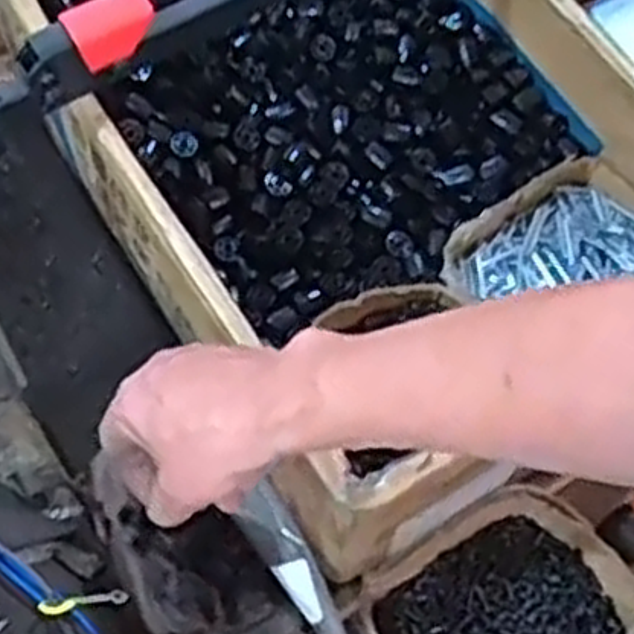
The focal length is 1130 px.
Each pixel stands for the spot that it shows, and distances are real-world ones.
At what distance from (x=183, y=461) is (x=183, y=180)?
334 millimetres

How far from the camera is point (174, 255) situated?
0.697 meters

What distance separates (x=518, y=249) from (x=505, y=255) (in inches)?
0.51

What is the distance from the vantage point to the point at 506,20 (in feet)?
2.902

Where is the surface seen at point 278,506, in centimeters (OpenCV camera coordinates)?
(-2.5, 12.1, 72.9)

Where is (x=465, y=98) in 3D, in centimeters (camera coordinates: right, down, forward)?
(11.8, -17.3, 88.7)

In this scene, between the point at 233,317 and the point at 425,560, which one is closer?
the point at 233,317

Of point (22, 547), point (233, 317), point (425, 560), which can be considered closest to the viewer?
point (22, 547)

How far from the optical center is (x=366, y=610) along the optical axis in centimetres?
76.1

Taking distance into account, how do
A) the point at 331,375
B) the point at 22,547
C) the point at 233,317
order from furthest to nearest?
the point at 233,317 → the point at 22,547 → the point at 331,375

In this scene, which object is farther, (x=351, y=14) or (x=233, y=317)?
(x=351, y=14)

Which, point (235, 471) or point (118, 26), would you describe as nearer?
point (235, 471)

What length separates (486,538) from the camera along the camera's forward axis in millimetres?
800

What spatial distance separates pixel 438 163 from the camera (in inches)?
34.81

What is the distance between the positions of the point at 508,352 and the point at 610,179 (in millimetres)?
421

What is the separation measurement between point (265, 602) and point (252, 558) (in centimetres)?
4.2

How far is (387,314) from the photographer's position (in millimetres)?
799

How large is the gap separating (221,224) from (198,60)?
0.131 meters

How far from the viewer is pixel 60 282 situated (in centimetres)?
88.3

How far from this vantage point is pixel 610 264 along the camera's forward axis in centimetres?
83.8

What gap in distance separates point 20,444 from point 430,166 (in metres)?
0.398

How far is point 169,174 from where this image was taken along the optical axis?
84.9 cm

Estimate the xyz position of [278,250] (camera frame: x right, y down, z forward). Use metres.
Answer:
(-0.029, -0.049, 0.834)
